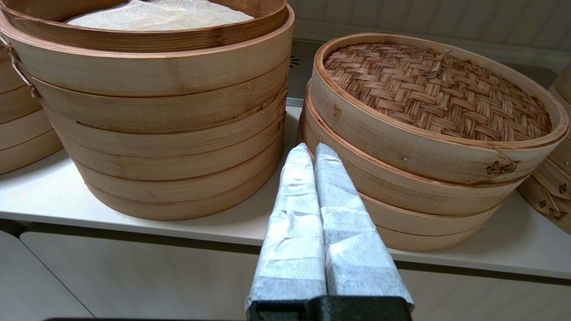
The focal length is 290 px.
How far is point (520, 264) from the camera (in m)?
0.324
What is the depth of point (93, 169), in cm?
28.5
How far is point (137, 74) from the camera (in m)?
0.209
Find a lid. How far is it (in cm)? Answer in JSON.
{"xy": [433, 90], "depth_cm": 29.3}
